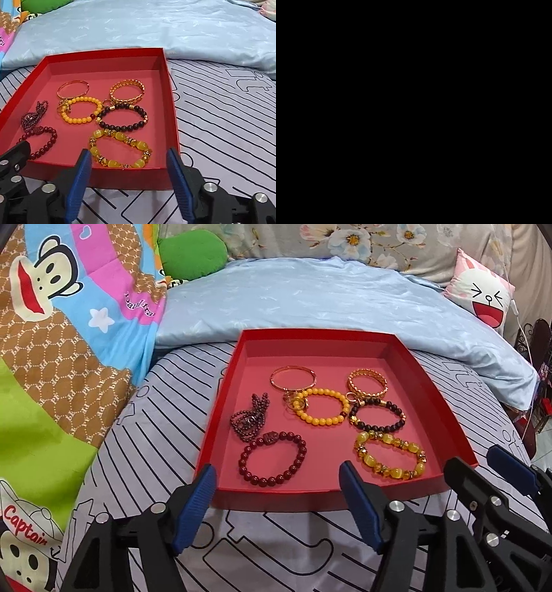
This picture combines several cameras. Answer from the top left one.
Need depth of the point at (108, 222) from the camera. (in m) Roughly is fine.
Roughly 0.16m.
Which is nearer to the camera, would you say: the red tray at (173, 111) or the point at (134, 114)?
The red tray at (173, 111).
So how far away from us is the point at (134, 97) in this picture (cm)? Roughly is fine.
Roughly 29cm.
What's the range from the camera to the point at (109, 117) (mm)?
Roughly 260mm.
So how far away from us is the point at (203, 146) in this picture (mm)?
Roughly 216mm.
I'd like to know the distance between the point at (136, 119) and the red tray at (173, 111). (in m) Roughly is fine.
Roughly 0.07m.
